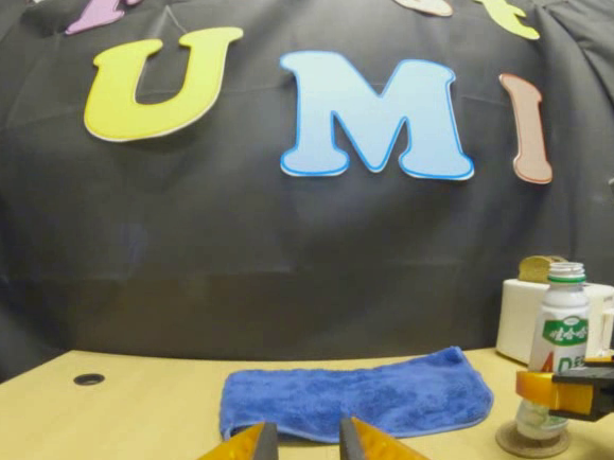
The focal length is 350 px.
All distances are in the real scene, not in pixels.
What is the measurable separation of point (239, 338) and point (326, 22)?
0.866m

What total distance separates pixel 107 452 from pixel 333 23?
40.21 inches

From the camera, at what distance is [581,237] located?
0.679 m

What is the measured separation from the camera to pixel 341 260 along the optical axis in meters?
0.654

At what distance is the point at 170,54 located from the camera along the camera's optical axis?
66.9 centimetres

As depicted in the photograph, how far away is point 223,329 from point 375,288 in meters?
0.316

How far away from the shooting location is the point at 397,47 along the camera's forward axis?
0.704 meters

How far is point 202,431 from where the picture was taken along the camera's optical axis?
1.109ft

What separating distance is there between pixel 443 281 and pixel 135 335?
0.664 meters

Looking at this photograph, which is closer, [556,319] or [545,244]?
[556,319]

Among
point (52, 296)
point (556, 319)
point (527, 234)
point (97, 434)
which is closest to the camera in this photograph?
point (556, 319)

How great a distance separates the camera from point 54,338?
2.022 ft

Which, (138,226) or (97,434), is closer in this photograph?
(97,434)

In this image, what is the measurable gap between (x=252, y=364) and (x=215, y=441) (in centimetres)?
31.1

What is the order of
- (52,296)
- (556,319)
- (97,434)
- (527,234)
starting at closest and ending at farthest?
(556,319) → (97,434) → (52,296) → (527,234)

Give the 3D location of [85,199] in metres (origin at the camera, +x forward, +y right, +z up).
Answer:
(0.618, -0.467, 0.091)

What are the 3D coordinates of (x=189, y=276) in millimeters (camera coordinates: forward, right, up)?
(637, -230, -97)

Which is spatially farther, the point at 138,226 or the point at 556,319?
the point at 138,226

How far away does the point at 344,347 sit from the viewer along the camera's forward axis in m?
0.647

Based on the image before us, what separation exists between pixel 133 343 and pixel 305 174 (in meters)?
0.543

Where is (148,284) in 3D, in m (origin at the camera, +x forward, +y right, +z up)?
(0.631, -0.319, -0.116)

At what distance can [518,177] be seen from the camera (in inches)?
26.98

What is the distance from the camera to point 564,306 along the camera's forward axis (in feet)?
0.770
